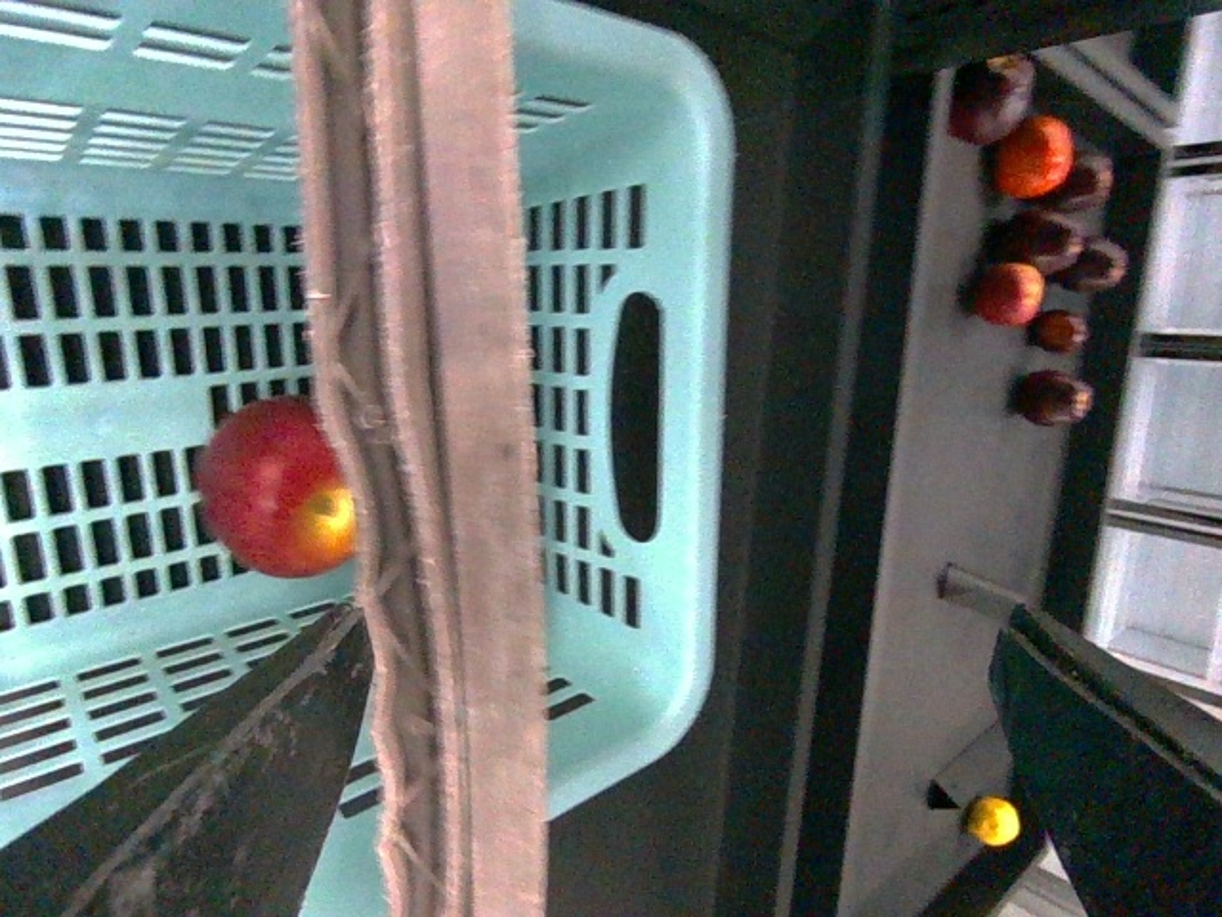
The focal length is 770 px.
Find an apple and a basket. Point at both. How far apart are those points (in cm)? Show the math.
Apple: at (277, 501), depth ≈ 30.6 cm
Basket: at (155, 297), depth ≈ 32.8 cm
Offset across the image ≈ 10.8 cm
Depth offset = 32.8 − 30.6 = 2.2 cm
Total distance = √(offset across the image² + depth offset²) = √(10.8² + 2.2²) = 11.0 cm
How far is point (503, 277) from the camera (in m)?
0.103
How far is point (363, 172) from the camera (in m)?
0.095
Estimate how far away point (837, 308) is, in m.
0.592
